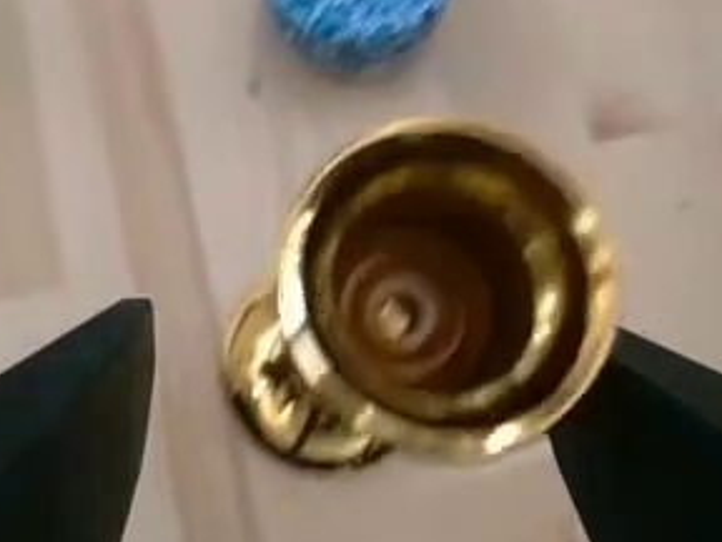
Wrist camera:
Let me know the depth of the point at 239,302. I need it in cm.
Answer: About 26.9 centimetres from the camera.
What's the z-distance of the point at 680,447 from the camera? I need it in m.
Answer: 0.079 metres from the camera.
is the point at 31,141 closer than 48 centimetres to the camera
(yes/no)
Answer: Yes
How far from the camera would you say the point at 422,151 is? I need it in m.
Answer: Depth: 0.083 metres.
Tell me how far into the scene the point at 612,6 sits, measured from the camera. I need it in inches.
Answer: The point at 612,6 sits about 11.8 inches away.
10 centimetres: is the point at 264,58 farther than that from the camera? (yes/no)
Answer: Yes
